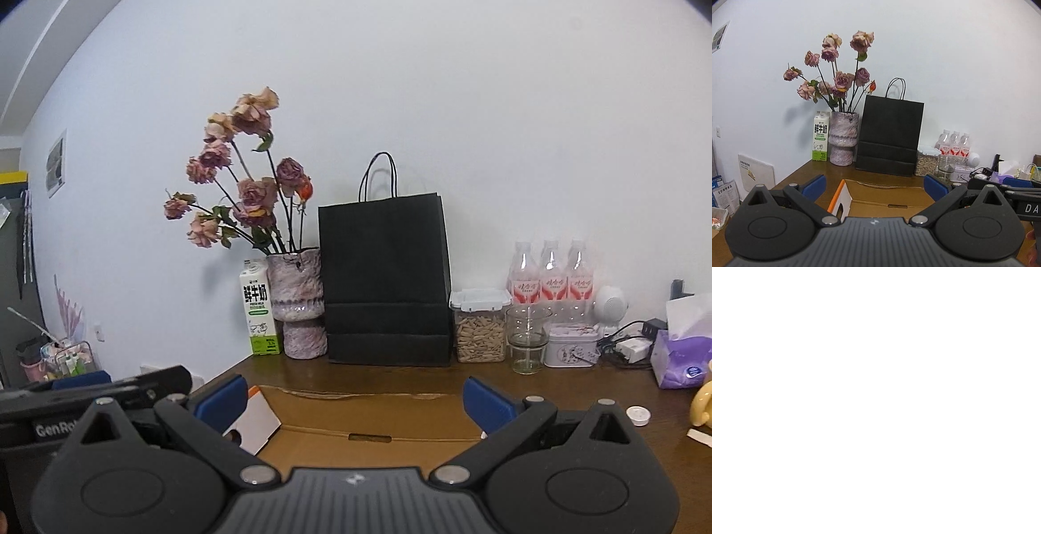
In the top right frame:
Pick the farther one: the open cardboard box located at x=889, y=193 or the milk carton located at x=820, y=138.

milk carton

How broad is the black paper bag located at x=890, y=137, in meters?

0.261

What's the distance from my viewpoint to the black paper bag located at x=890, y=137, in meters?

0.661

